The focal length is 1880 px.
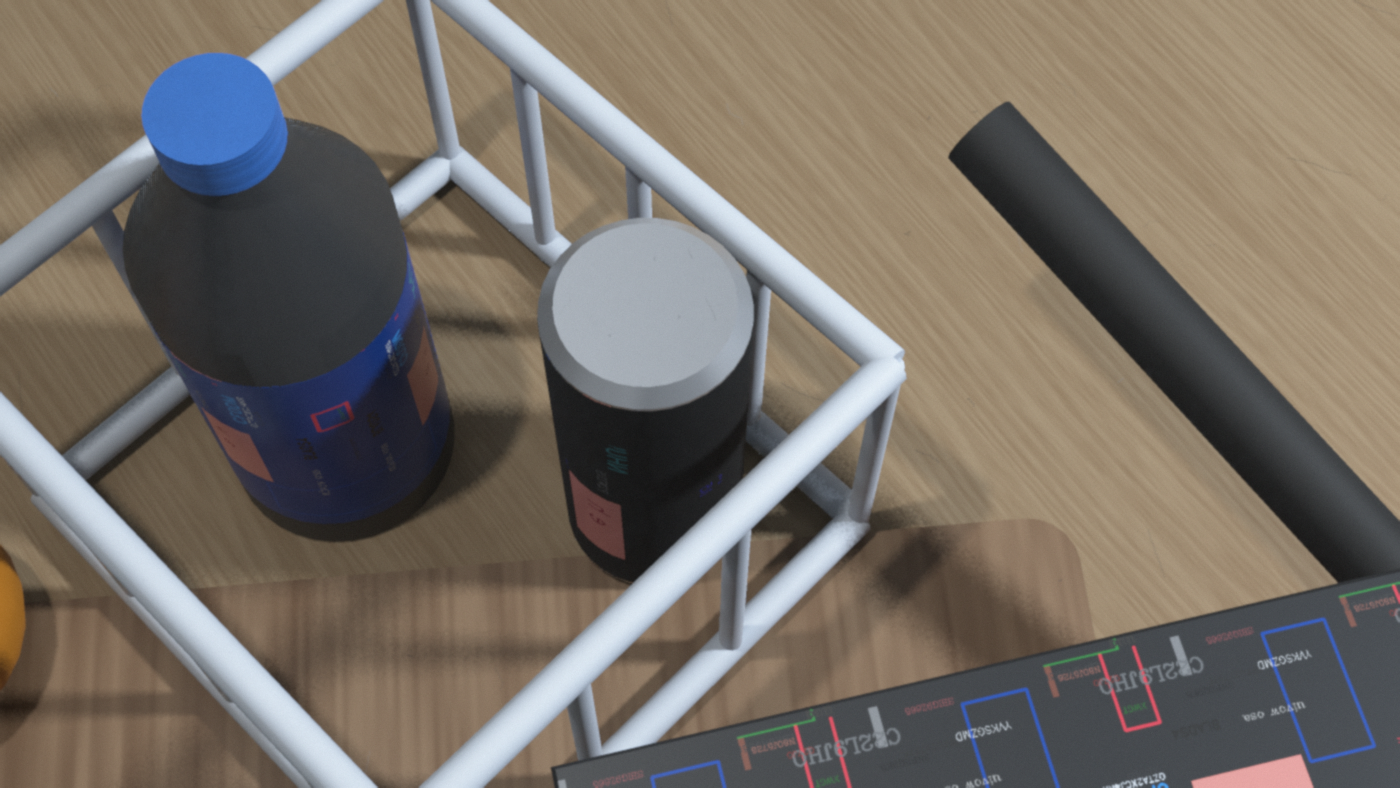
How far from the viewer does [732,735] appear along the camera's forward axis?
0.33 m

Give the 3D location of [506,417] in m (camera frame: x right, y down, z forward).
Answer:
(-0.061, 0.007, 0.591)

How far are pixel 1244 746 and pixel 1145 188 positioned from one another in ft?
1.09

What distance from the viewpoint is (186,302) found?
452 millimetres

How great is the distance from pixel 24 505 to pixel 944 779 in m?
0.36

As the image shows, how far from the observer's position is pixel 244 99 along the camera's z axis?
1.385ft

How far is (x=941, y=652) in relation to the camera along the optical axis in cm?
55.8

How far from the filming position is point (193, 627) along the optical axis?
439mm

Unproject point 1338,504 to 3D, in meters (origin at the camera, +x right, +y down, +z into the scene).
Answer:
(0.160, 0.028, 0.472)

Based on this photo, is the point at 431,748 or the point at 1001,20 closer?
the point at 431,748

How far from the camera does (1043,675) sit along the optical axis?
0.33m

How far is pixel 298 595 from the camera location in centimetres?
56.5

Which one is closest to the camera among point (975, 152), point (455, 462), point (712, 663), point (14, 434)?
point (14, 434)

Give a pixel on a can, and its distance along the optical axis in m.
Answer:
(645, 384), 0.447 m

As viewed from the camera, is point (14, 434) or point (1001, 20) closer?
point (14, 434)

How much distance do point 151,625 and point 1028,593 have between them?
260 millimetres

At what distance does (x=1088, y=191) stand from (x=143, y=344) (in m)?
0.30

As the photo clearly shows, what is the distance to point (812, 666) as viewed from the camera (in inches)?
21.88
